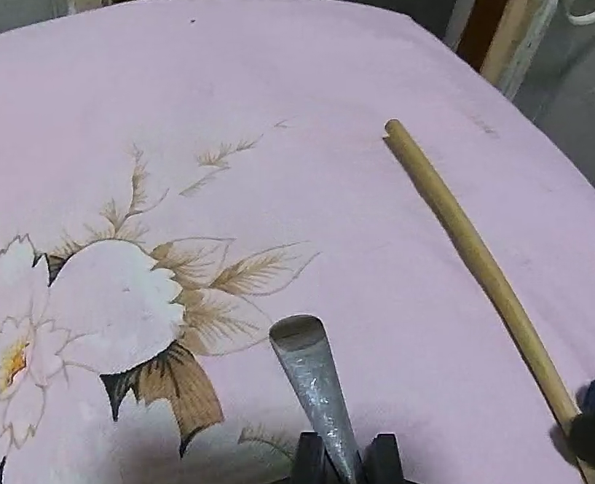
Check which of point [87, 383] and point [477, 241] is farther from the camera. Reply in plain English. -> In terms of distance to the camera, between point [87, 383] and point [477, 241] the larger belongs to point [477, 241].
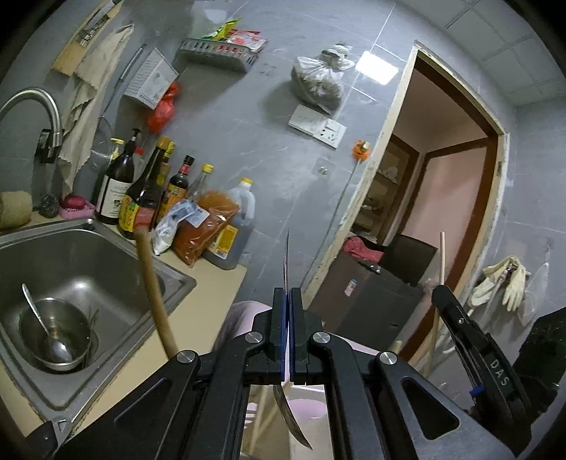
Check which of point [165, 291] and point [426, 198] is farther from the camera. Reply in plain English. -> In terms of distance to the camera, between point [165, 291] and point [426, 198] the larger belongs to point [426, 198].
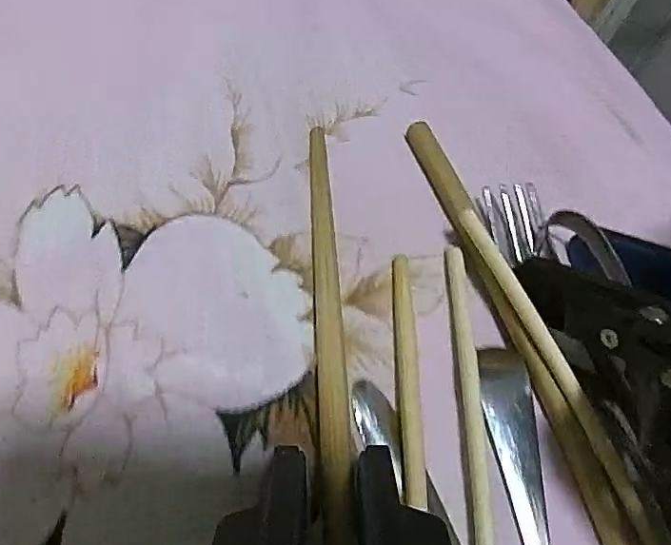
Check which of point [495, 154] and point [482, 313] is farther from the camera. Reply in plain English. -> In terms of distance to the camera, between point [495, 154] and point [482, 313] the larger belongs to point [495, 154].
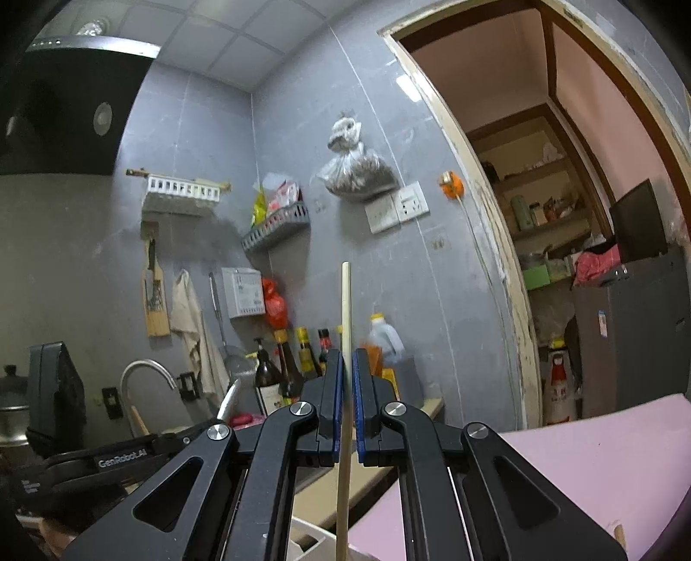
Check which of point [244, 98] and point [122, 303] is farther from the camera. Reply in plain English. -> In terms of distance to the camera, between point [244, 98] and point [122, 303] the larger belongs to point [244, 98].
